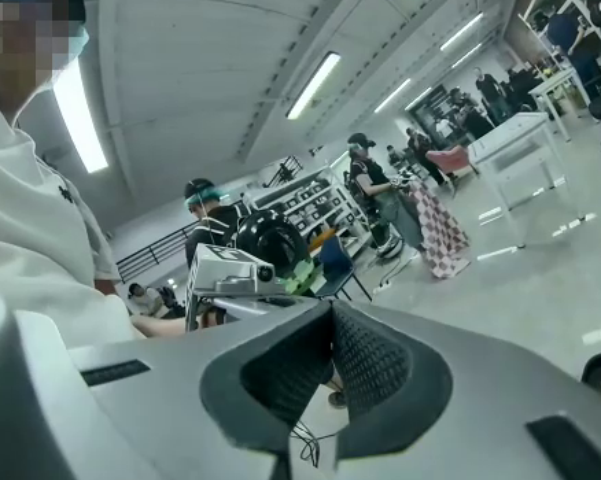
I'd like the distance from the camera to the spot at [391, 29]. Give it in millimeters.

Roughly 1871 millimeters

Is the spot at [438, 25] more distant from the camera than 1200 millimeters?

Yes

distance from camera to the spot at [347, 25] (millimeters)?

Roughly 1607 millimeters

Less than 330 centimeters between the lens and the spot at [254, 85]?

Yes

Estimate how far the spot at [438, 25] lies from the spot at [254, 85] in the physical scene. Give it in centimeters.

Roughly 352.9 centimeters

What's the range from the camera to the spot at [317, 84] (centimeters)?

Roughly 200.0 centimeters

